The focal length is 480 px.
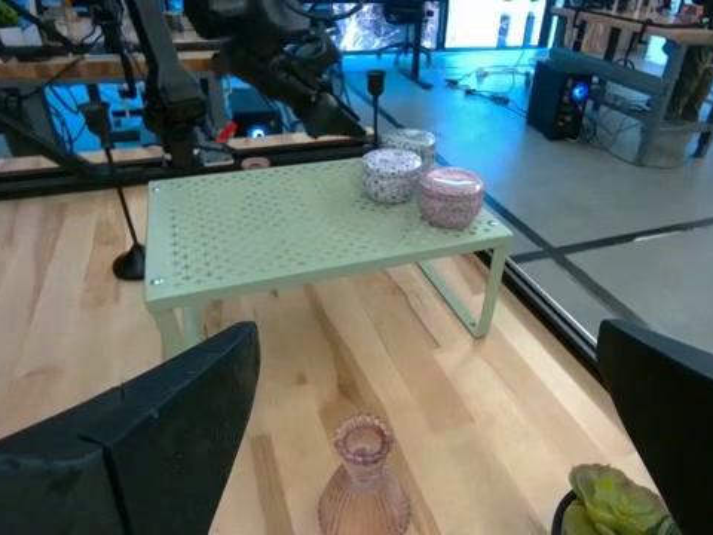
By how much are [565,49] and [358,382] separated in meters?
3.65

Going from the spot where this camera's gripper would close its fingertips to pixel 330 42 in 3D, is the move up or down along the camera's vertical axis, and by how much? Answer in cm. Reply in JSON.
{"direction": "up", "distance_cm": 31.3}

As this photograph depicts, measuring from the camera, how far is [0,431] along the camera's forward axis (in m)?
0.43

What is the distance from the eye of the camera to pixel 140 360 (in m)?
0.50

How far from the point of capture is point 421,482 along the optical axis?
385 mm

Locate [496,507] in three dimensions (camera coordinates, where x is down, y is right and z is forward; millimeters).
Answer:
(186, 109, 366)

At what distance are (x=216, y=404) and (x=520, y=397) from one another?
0.42m

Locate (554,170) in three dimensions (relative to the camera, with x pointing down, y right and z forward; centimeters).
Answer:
(-62.0, 126.3, 296.8)

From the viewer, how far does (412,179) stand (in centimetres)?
46.6

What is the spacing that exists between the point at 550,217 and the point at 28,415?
95.94 inches

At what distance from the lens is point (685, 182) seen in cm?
283.2

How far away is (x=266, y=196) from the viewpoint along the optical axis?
50.3 cm

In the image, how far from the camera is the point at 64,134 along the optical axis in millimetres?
1868

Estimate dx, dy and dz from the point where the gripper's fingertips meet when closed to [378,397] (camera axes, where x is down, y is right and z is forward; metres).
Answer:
(0.105, 0.002, 0.350)

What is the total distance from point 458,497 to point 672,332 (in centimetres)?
176.3

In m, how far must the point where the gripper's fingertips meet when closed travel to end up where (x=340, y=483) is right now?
0.29

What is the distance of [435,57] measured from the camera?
15.625 feet

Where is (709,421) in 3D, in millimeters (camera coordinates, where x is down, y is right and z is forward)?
(24, 56, 71)

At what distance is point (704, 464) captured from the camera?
7.3 cm

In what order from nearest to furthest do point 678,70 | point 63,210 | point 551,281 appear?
point 63,210 < point 551,281 < point 678,70

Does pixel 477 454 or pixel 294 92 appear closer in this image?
pixel 477 454

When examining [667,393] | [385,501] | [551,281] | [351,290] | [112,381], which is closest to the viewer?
[667,393]

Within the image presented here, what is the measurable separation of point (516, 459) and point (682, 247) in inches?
92.28

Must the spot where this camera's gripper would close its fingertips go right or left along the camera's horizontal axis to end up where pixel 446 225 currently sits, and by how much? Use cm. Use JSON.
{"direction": "right", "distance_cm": 6.5}

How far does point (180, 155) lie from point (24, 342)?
41.8 cm

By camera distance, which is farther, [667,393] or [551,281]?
[551,281]

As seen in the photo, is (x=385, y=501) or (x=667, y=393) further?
(x=385, y=501)
